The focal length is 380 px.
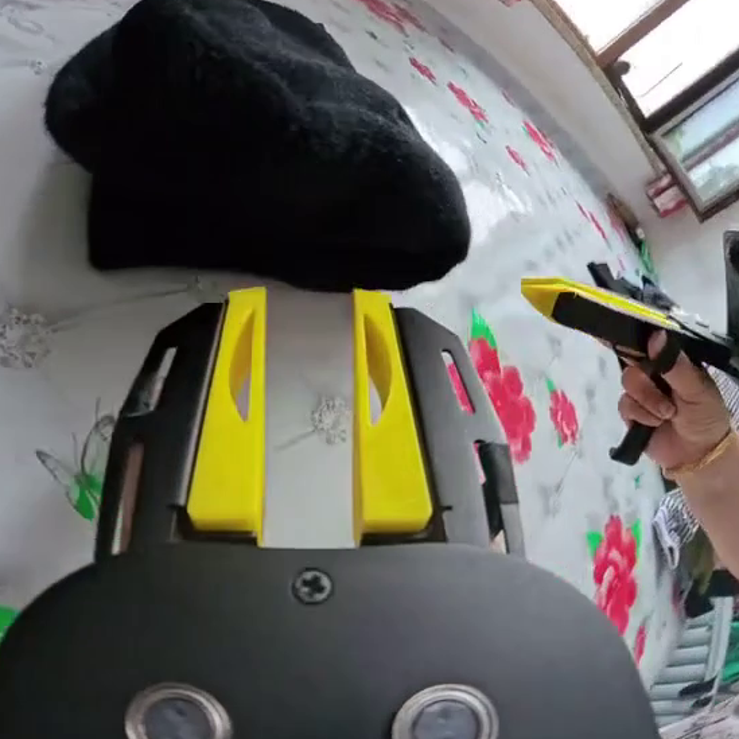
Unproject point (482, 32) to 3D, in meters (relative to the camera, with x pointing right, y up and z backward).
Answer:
(0.505, 1.287, -1.074)

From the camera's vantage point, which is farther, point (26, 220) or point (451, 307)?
point (451, 307)

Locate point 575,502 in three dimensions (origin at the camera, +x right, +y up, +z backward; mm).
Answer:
(245, -166, -412)

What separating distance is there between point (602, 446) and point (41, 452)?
2.044ft

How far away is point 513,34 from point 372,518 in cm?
176.1

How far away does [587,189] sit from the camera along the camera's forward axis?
1410 millimetres

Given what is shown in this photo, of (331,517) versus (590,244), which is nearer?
(331,517)

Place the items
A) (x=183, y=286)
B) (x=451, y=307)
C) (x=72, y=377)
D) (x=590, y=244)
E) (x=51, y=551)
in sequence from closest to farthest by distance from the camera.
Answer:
1. (x=51, y=551)
2. (x=72, y=377)
3. (x=183, y=286)
4. (x=451, y=307)
5. (x=590, y=244)

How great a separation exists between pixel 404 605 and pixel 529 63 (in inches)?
72.06

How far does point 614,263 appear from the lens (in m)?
1.09

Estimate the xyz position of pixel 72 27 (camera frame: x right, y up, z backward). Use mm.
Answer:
(-263, 292, -171)

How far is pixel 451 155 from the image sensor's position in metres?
0.53

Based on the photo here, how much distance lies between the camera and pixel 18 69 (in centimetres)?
13.8

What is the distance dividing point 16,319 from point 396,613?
7.93 inches

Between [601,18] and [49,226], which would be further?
[601,18]

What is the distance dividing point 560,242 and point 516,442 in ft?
1.84

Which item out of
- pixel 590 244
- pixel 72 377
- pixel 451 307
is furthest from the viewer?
pixel 590 244

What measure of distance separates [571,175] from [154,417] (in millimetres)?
1635

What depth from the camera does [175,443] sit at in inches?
2.83

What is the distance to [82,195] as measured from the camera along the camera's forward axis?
0.17 meters

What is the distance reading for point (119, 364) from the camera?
0.542 ft

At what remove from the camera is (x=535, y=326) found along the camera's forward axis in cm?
47.6

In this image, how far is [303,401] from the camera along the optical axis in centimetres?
22.8
